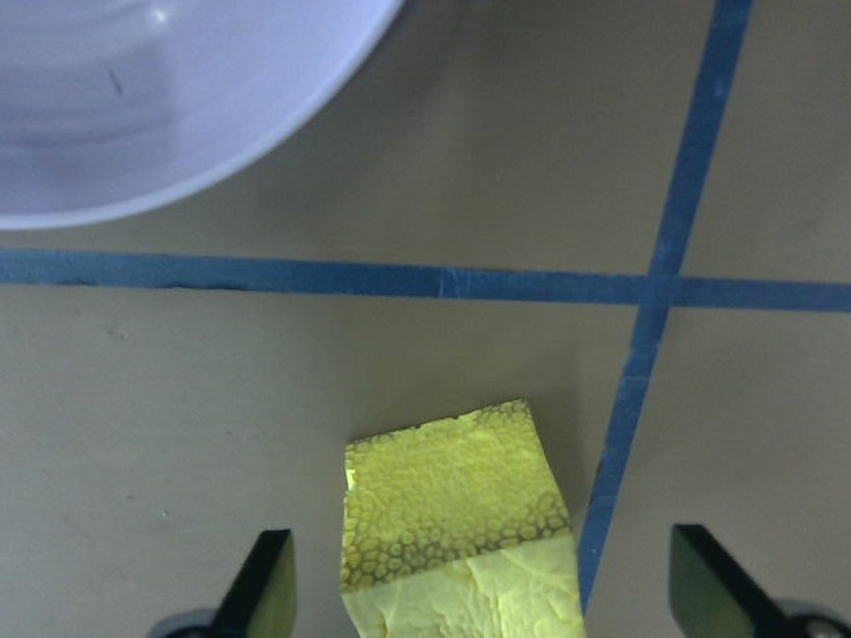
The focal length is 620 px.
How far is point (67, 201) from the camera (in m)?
0.14
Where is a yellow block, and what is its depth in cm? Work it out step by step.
Position in the image: (459, 550)
Opposite edges: (344, 542), (568, 516)
Size in pixels = √((568 - 344)² + (542 - 516)²) = 226 px
Physical size ≈ 5.8 cm
Distance from the camera = focal length · physical size / size in pixels = 620 · 5.8 / 226 = 15.9 cm
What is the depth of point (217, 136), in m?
0.14
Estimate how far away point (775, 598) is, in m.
0.25
